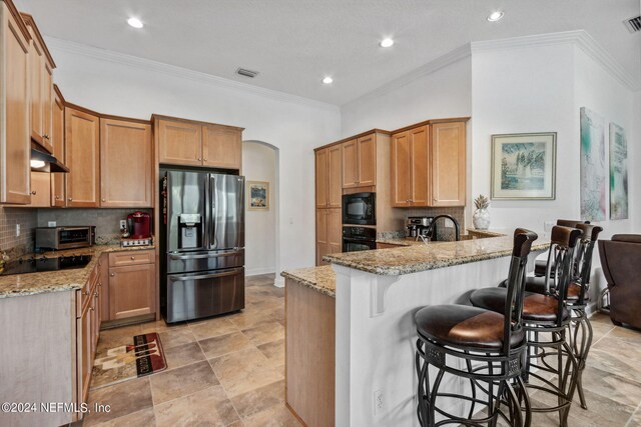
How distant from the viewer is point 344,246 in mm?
4809

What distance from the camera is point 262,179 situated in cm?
642

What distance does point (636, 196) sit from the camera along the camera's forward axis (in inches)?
194

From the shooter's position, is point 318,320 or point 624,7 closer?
point 318,320

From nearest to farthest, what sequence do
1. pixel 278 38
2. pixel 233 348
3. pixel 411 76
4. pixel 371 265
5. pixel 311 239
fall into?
pixel 371 265 → pixel 233 348 → pixel 278 38 → pixel 411 76 → pixel 311 239

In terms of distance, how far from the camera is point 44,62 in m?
2.24

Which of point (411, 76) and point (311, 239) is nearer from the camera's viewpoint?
point (411, 76)

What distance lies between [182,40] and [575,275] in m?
4.23

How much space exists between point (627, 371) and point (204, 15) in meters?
4.92

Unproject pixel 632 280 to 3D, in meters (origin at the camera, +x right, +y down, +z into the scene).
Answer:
(3.36, 0.72, 3.37)

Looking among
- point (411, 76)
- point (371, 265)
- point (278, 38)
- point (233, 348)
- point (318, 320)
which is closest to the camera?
point (371, 265)

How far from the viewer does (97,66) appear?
3725 millimetres

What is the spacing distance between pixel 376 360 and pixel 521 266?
2.48ft

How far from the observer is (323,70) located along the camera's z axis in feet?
14.2

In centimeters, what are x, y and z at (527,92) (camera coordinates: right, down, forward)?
(236, -138, 357)

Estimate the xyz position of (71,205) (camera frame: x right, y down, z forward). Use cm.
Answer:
(-259, -8, 325)

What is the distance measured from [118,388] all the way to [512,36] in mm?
5029

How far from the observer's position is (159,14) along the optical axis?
3.07m

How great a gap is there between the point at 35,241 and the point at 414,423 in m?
3.78

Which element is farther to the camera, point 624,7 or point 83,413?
point 624,7

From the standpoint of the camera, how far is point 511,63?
3631 mm

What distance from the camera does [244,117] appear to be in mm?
4805

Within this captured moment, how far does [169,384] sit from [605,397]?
3.13m
